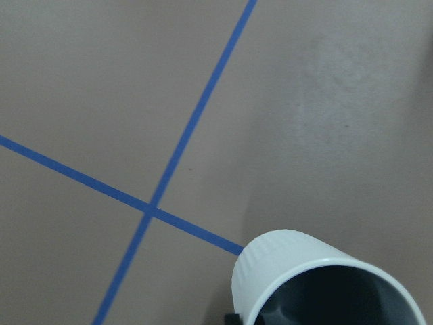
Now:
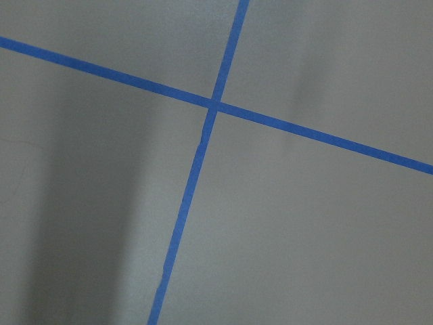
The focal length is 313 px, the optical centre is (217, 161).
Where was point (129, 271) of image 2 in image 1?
out of view
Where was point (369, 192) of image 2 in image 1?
out of view
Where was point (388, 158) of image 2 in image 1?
out of view
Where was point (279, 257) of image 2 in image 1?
out of view
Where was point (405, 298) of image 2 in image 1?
out of view
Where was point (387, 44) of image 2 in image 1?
out of view
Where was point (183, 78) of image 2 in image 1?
out of view
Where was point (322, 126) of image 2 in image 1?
out of view
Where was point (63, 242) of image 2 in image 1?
out of view
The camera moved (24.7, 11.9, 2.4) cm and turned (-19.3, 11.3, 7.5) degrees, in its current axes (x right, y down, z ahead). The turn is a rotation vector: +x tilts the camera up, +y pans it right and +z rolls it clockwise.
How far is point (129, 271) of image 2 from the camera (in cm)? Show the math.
Match in image 1: out of view, so can't triangulate
Estimated depth ≈ 33.2 cm
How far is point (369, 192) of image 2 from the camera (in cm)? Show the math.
Match in image 1: out of view, so can't triangulate
Estimated depth ≈ 34.8 cm
